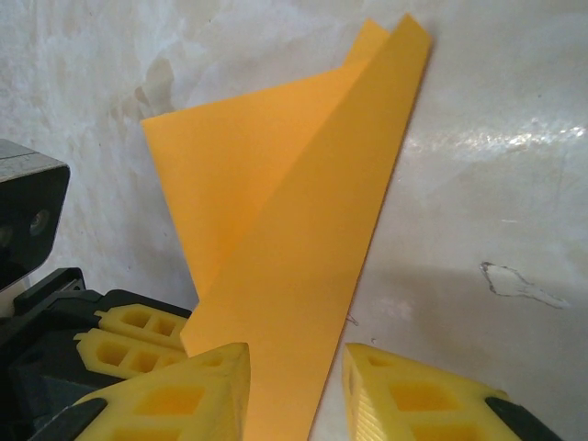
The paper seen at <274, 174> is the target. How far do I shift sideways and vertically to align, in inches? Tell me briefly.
0.3 in to the left and 1.4 in up, roughly.
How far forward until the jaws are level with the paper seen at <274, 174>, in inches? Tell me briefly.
Around 1.7 in forward.
